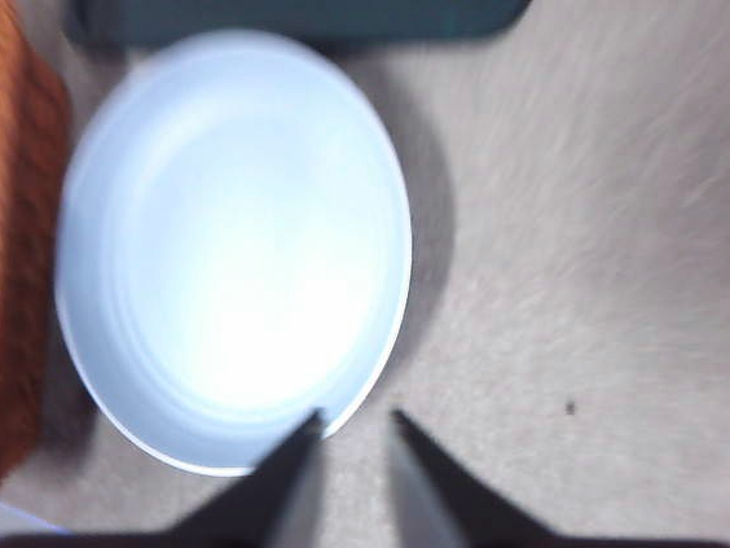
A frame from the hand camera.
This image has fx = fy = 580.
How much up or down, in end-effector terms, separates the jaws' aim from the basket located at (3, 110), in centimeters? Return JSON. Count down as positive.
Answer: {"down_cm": -5.9}
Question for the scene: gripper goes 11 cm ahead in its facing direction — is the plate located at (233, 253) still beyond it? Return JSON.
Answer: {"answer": true}
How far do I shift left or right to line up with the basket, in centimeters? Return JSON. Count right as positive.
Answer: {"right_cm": -17.4}
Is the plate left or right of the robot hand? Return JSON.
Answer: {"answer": "left"}
